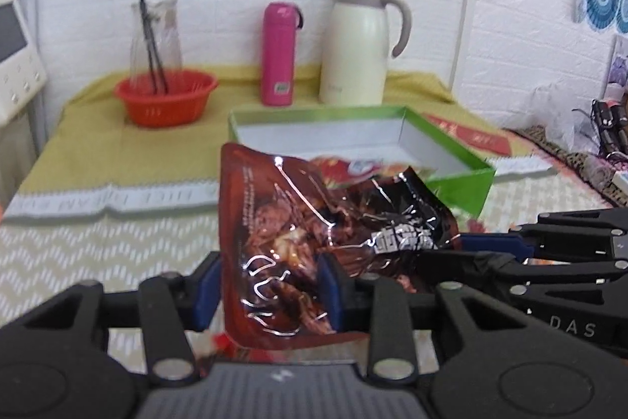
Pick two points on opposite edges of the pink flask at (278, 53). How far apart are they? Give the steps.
Real size ≈ 6.2 cm
Endpoints: (262, 52), (294, 55)
Apparent size = √((294 − 262)² + (55 − 52)²) = 32 px
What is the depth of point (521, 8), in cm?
83.2
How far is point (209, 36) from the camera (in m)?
0.711
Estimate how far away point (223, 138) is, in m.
0.586
